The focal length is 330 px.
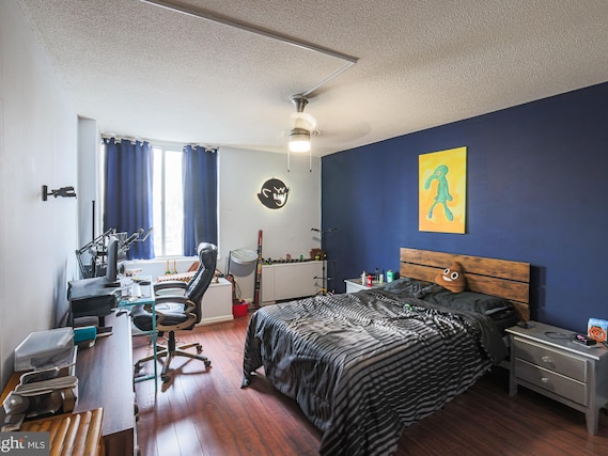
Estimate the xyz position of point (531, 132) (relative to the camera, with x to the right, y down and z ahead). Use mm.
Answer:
(2108, -879, 2969)

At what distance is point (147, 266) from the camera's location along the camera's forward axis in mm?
4792

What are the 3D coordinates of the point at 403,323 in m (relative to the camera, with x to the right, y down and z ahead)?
(0.83, 0.79, 2.71)

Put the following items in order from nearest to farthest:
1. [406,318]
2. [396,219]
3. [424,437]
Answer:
[424,437] < [406,318] < [396,219]

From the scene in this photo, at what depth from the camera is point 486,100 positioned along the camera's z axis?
296cm

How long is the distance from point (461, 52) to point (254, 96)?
1655mm

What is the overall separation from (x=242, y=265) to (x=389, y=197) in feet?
8.37

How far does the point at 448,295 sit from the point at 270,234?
3.17 m

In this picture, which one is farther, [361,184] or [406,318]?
[361,184]

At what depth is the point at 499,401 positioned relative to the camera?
2.67 metres

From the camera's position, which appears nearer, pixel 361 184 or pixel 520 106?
pixel 520 106

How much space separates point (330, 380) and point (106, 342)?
1.40m

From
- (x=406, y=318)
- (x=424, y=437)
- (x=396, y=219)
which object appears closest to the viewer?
(x=424, y=437)

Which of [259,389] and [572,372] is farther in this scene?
[259,389]

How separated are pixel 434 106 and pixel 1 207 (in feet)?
10.5

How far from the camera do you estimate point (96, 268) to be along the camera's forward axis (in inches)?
124

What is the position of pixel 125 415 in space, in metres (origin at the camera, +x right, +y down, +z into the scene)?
(-0.69, 0.73, 1.32)

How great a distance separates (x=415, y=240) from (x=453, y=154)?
1139 millimetres

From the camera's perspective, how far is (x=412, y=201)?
13.6 ft

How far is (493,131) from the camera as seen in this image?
327 cm

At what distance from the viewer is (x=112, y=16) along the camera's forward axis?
1.75 m

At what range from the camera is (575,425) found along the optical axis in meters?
2.32

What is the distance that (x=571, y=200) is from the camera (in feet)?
8.92
